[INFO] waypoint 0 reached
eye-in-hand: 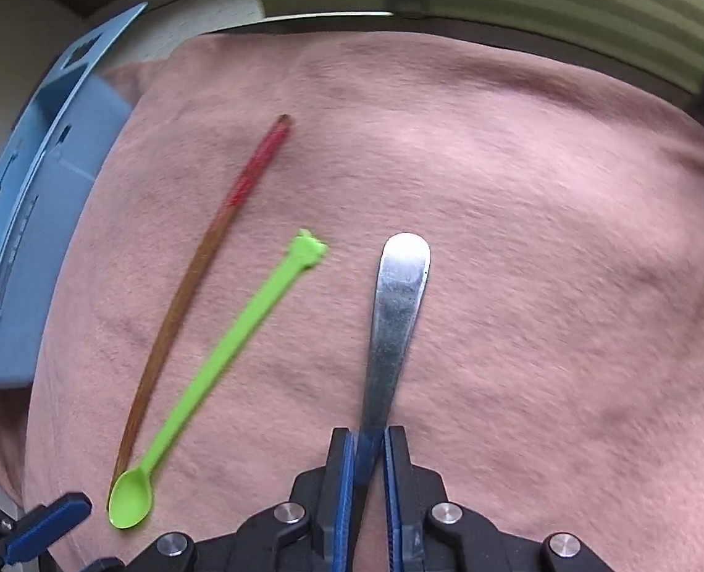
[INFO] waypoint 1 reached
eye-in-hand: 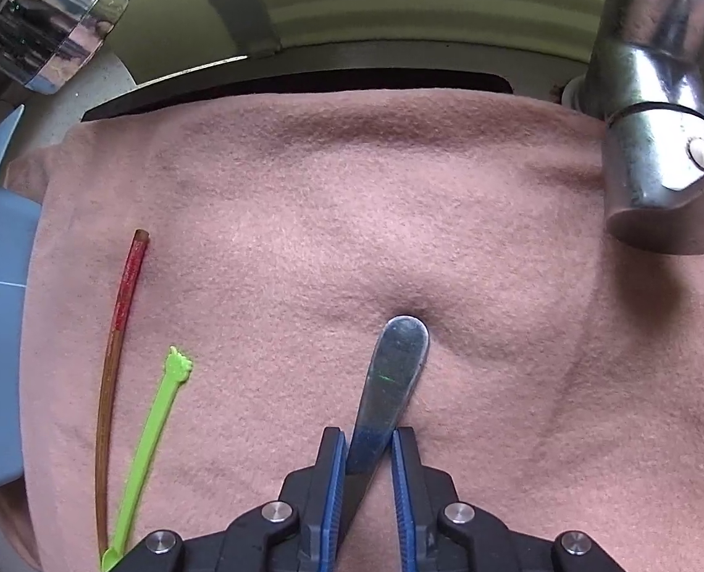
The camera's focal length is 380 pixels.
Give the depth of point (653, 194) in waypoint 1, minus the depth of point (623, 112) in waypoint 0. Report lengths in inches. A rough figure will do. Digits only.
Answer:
-2
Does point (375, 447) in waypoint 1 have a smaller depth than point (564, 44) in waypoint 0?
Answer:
Yes
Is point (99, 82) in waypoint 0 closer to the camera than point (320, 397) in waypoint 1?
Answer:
No
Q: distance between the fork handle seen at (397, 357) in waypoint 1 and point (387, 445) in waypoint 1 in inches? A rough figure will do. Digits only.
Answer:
1
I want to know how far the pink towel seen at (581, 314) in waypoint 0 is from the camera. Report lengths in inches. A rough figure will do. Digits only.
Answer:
4
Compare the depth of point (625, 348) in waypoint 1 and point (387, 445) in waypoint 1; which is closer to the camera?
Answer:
point (625, 348) in waypoint 1
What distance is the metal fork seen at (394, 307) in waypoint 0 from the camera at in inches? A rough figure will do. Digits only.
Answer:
5
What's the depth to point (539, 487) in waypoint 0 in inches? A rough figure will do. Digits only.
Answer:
4
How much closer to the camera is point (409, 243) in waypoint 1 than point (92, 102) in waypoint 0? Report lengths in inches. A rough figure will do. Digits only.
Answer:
3
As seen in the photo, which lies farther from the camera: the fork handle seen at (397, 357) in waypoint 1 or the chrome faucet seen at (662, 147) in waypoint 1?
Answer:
fork handle
